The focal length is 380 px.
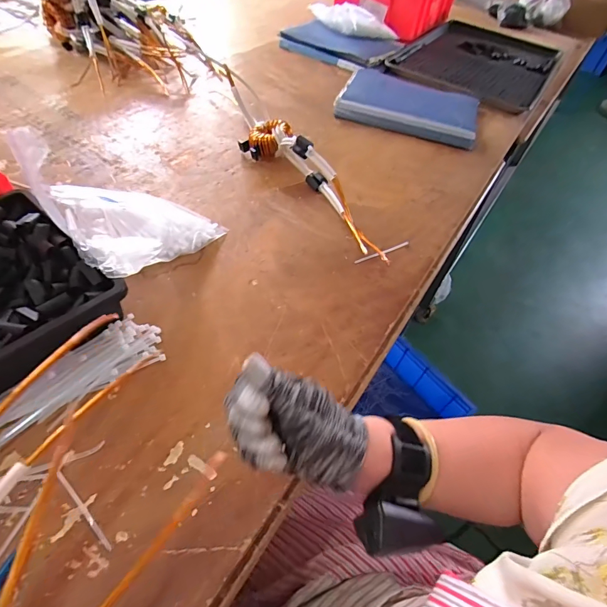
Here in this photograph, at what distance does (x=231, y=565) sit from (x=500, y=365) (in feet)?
4.05

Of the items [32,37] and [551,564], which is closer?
[551,564]

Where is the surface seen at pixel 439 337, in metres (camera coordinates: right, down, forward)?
(0.496, 0.125, 1.390)

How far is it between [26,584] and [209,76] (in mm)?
994

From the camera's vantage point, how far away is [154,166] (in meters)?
0.67

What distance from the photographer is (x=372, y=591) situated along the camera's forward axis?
1.384 ft

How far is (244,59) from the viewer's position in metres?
1.02

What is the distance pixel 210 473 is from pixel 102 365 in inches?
6.74

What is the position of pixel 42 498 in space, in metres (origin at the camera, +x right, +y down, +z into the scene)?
(-0.234, 0.175, 0.341)

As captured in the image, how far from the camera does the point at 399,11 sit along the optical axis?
1151mm

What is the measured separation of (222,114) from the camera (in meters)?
0.82

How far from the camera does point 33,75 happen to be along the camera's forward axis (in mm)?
826

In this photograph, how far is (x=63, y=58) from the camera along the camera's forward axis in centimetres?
89.1

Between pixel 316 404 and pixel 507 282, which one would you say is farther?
pixel 507 282

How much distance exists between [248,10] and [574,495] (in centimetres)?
157.8

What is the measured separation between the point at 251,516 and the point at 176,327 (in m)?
0.23

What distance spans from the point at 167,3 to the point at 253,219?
101.7 centimetres

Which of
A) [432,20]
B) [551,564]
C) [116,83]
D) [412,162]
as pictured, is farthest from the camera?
[432,20]

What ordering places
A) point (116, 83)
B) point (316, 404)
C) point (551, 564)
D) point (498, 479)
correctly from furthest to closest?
point (116, 83) > point (498, 479) > point (316, 404) > point (551, 564)

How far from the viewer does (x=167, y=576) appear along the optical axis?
0.32 metres

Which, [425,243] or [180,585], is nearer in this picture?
[180,585]

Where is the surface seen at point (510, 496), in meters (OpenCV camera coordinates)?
(0.178, 0.166, 0.327)

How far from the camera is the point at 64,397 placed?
15.61 inches
